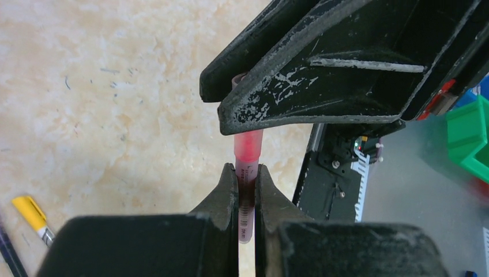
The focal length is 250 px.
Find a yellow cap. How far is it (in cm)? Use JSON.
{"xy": [27, 208], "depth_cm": 26.1}
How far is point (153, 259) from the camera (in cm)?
3.1
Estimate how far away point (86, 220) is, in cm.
3.4
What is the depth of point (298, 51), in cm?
7.5
